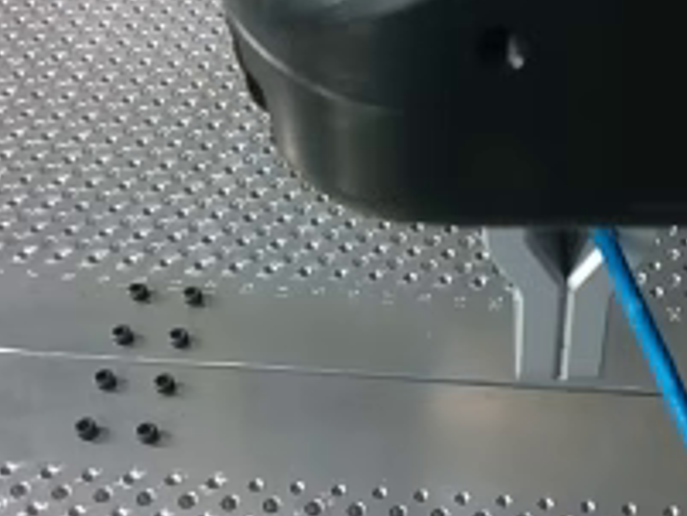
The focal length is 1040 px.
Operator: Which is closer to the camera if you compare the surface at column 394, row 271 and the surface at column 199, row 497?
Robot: Out of the surface at column 394, row 271 and the surface at column 199, row 497, closest to the camera is the surface at column 199, row 497.
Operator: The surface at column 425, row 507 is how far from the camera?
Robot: Looking through the camera, the surface at column 425, row 507 is about 19.2 in away.
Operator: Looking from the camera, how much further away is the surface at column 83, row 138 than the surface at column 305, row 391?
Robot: Compared with the surface at column 305, row 391, the surface at column 83, row 138 is farther from the lens by 5.9 in.
